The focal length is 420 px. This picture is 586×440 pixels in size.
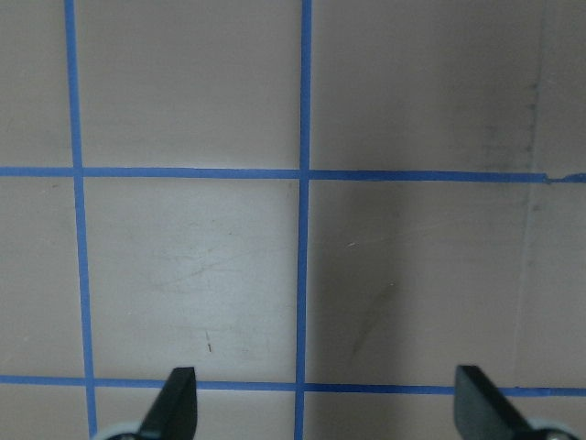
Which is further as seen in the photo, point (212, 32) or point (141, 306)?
point (141, 306)

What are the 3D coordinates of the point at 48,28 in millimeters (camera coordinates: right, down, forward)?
(-256, -196, 433)

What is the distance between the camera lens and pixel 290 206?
1.490 ft

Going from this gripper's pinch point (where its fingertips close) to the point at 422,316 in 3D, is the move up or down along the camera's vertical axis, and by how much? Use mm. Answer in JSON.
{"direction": "down", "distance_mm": 49}

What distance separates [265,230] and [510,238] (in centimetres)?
26.3

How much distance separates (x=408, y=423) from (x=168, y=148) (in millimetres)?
409

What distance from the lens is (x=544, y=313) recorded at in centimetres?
46.5

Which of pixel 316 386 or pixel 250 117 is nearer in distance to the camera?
pixel 250 117

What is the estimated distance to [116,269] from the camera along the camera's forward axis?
1.537 feet

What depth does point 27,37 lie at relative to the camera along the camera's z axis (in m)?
0.435

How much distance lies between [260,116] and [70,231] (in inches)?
9.54

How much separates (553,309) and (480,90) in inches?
9.88

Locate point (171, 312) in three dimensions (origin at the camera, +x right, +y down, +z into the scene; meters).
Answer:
(-0.140, 0.104, 0.474)

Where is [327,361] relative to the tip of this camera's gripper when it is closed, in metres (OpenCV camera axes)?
(0.023, 0.102, 0.318)

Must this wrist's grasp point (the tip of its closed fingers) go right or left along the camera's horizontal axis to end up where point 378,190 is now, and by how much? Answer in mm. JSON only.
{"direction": "right", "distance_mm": 75}

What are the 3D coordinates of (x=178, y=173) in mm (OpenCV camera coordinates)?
(-127, -49, 452)

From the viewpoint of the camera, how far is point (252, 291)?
0.469 m

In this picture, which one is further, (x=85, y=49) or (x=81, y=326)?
(x=81, y=326)

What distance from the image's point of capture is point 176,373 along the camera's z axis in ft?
0.460

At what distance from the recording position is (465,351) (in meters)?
0.473

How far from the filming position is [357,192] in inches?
17.72

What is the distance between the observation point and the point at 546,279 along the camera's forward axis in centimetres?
45.9

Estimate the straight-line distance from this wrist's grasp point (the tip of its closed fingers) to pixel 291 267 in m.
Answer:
0.304

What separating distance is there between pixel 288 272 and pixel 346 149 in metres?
0.146

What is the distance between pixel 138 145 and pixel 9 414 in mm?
358
